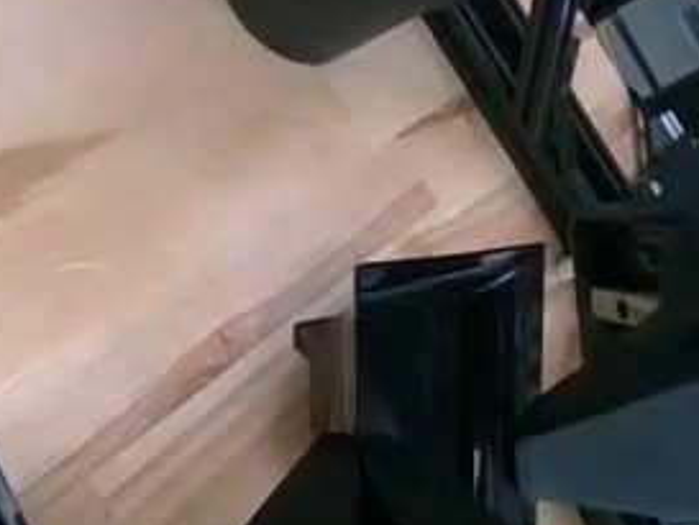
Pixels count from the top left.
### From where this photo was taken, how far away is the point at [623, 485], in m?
Roughly 0.141 m.

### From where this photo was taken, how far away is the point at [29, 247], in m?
Roughly 0.296 m.

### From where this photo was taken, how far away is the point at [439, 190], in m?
Roughly 0.464 m.

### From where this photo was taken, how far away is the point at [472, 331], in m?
Roughly 0.136 m.

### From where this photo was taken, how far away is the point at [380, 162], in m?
Roughly 0.440 m.

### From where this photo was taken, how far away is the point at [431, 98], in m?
Roughly 0.488 m.

